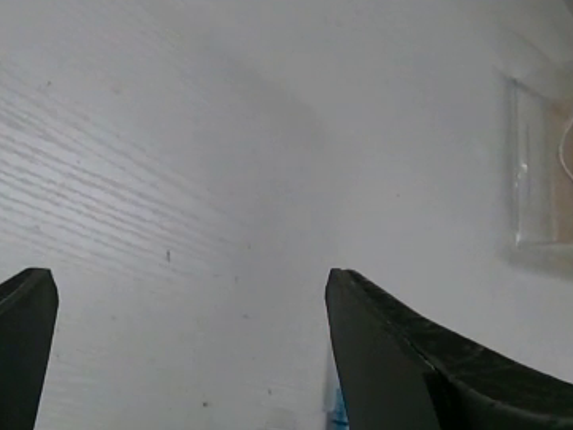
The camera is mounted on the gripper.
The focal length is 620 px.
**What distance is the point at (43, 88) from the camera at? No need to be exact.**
Maybe 243 millimeters.

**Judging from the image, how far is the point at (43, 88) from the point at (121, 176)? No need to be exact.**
About 50 millimeters, straight-line.

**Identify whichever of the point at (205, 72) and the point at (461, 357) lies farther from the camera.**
The point at (205, 72) is further.

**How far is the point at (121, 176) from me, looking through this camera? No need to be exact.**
Roughly 267 millimeters.

